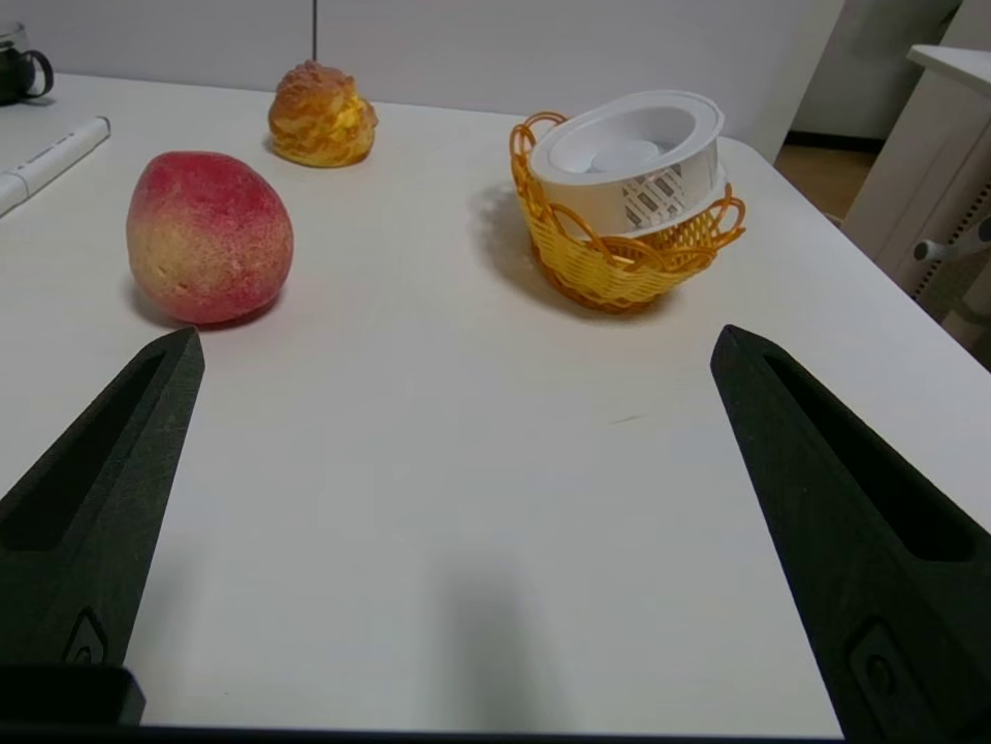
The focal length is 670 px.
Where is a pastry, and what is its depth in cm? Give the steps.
Pixel: (321, 115)
Edges: (274, 101), (372, 134)
Size in the image = √((372 − 274)² + (134 − 101)²) = 103 px
Actual size ≈ 7.2 cm
Distance from the camera = focal length × actual size ÷ size in the image = 670 × 7.2 ÷ 103 = 46.8 cm
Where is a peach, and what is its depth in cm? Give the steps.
Pixel: (206, 218)
Edges: (209, 152), (209, 322)
Size in the image = 322 − 152 = 170 px
Actual size ≈ 7.5 cm
Distance from the camera = focal length × actual size ÷ size in the image = 670 × 7.5 ÷ 170 = 29.6 cm
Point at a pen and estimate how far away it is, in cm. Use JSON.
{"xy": [18, 184], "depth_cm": 39.8}
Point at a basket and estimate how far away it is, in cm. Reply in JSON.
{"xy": [614, 272], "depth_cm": 33.0}
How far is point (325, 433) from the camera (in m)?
0.273
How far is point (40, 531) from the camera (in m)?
0.080
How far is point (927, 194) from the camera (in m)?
1.143
